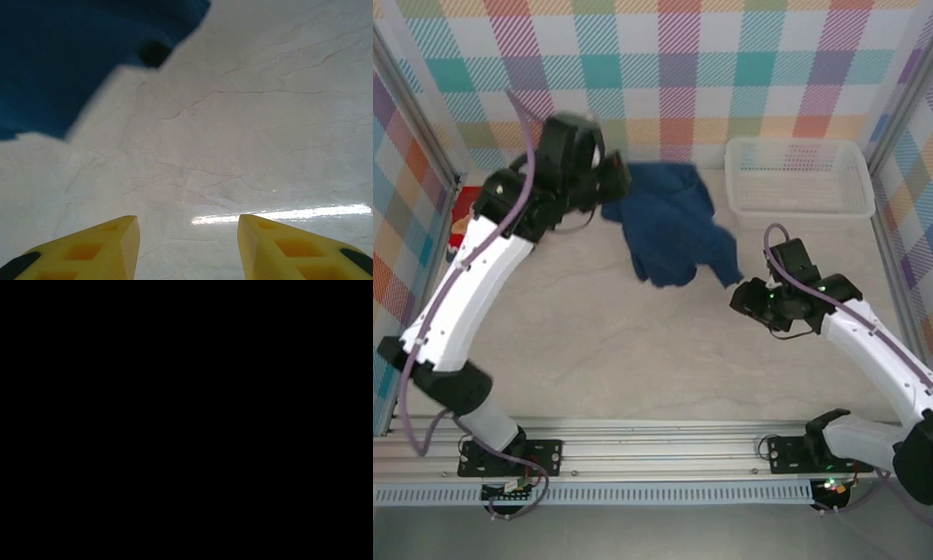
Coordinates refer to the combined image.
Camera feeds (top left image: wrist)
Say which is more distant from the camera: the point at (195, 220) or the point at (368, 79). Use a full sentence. Of the point at (195, 220) and the point at (368, 79), the more remote from the camera is the point at (195, 220).
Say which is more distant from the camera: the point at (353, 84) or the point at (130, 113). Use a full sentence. Of the point at (353, 84) and the point at (130, 113), the more remote from the camera is the point at (130, 113).
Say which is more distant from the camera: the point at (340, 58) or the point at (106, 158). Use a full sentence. Of the point at (340, 58) and the point at (106, 158), the more remote from the camera is the point at (106, 158).
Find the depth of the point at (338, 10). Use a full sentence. The range from the camera to the point at (338, 10) is 165 mm.
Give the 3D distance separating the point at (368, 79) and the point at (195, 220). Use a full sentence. The vector from the point at (368, 79) to the point at (195, 220) has a length of 202 mm.
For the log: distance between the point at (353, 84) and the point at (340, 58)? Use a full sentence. Going straight from the point at (353, 84) to the point at (340, 58) covers 22 mm.
